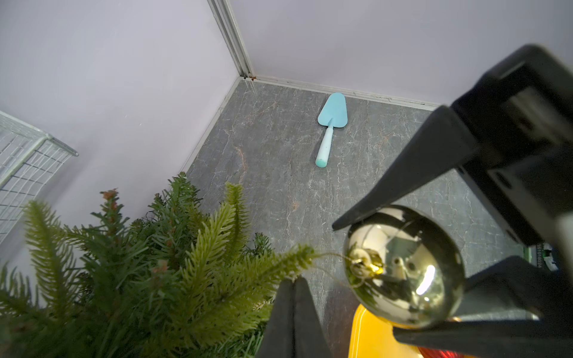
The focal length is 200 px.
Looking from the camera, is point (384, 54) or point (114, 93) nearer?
point (114, 93)

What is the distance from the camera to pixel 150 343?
130 mm

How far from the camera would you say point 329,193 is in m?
0.443

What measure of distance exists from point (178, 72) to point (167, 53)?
4.1 centimetres

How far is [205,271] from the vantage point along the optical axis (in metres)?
0.134

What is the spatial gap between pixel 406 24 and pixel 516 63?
0.446 m

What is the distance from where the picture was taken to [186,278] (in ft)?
0.427

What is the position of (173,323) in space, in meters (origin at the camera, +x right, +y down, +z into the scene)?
(-0.075, 0.089, 0.130)

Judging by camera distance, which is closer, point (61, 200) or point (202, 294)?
point (202, 294)

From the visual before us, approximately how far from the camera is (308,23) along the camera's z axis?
0.470 metres

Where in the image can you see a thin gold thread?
(329,254)

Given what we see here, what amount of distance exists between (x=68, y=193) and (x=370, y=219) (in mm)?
485

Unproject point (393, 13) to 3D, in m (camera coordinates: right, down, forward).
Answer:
(0.204, -0.297, 0.392)

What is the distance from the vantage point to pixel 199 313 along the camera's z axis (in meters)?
0.130

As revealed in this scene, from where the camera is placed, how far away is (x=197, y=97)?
0.535 m

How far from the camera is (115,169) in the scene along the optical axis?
39.8 cm

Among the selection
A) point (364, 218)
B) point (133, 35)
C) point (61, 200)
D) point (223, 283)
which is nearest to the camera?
point (364, 218)

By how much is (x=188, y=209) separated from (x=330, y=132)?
1.262 ft
